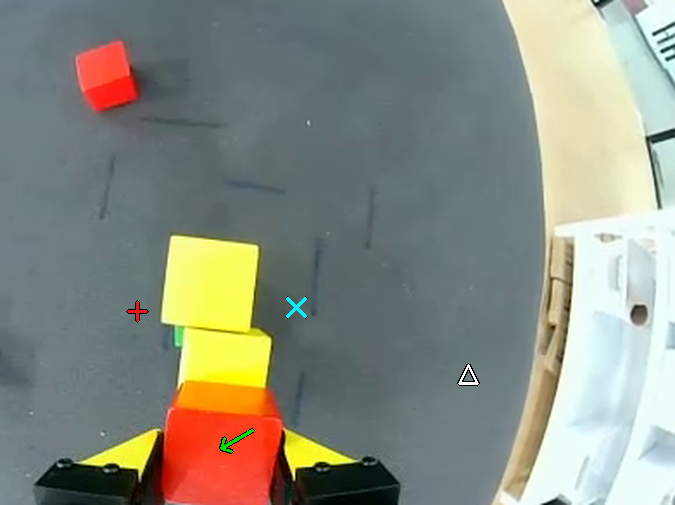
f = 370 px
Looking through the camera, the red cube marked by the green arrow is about 3.0 inches away.
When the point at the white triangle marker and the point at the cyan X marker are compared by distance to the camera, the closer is the point at the cyan X marker.
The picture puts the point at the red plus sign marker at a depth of 7.0 inches.
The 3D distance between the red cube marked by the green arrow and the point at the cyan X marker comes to 5.2 inches.
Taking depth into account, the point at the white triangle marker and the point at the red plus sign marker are 8.9 inches apart.
